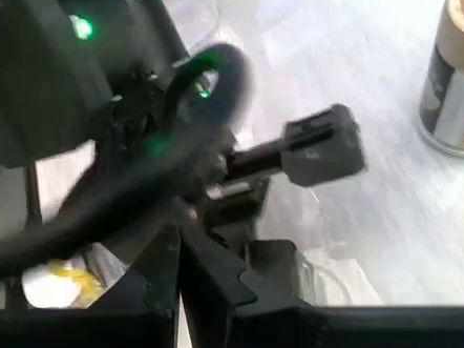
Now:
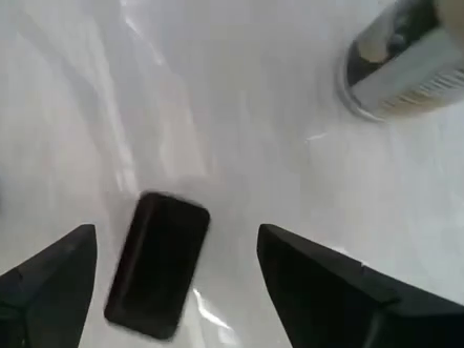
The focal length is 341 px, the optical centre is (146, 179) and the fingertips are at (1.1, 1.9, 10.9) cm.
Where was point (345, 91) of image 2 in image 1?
[432, 140]
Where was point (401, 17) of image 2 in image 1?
[432, 72]
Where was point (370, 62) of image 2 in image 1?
[433, 110]
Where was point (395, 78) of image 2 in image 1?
[457, 114]
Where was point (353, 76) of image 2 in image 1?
[429, 125]
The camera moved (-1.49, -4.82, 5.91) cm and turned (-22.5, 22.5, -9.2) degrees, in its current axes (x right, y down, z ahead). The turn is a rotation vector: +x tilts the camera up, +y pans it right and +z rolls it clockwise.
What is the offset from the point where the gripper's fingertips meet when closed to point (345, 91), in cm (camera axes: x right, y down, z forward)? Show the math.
Match in image 1: (432, 140)
Lens distortion: small
With the camera's turn undone = (432, 140) rotated by (22.5, -22.5, 9.2) degrees = (280, 48)
Parallax in x = 280 - 345 = -65 px
Pixels from centre = 280 - 146 = 134 px
Depth = (focal length × move right - pixels from centre × move ahead) / parallax = (341 × (-1.49) - 134 × 5.91) / (-65) = (-508.09 - 791.94) / (-65) = -1300.03 / (-65) = 20.0 cm
Right of the camera = (x - centre x) × depth / focal length = (345 - 146) × 20.0 / 341 = 11.7 cm
Down from the camera = (y - centre y) × depth / focal length = (91 - 179) × 20.0 / 341 = -5.2 cm
Offset = (right, down, depth) - fingertips = (11.7, -5.2, 20.0) - (1.1, 1.9, 10.9) = (10.6, -7.1, 9.1) cm
Between the fingers? no
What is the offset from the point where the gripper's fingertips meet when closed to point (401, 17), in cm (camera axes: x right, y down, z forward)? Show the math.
Match in image 1: (432, 72)
Lens distortion: small
With the camera's turn undone = (432, 72) rotated by (22.5, -22.5, 9.2) degrees = (303, -18)
Parallax in x = 303 - 401 = -98 px
Pixels from centre = 303 - 146 = 157 px
Depth = (focal length × move right - pixels from centre × move ahead) / parallax = (341 × (-1.49) - 157 × 5.91) / (-98) = (-508.09 - 927.87) / (-98) = -1435.96 / (-98) = 14.7 cm
Right of the camera ≈ 11.2 cm
Down from the camera ≈ -7.1 cm
Offset = (right, down, depth) - fingertips = (11.2, -7.1, 14.7) - (1.1, 1.9, 10.9) = (10.1, -9.0, 3.8) cm
Between the fingers? no
